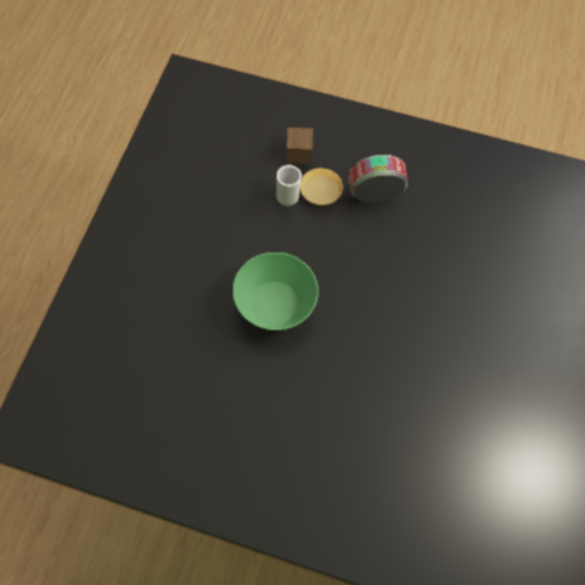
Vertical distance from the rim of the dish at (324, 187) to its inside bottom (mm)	11 mm
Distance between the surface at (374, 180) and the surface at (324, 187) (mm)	96 mm
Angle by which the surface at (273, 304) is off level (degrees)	0°
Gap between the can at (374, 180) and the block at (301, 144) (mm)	72 mm
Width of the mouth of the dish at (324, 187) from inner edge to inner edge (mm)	63 mm
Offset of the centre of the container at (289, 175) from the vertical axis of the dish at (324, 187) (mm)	53 mm
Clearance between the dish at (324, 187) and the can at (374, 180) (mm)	14 mm
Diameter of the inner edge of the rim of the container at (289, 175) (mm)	32 mm
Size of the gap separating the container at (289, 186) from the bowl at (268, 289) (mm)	108 mm
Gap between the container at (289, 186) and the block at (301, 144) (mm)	45 mm
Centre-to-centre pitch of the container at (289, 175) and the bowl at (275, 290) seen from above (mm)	185 mm
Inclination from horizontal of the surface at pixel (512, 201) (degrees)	0°
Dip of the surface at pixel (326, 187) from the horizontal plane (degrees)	0°
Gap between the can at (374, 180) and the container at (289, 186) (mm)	74 mm
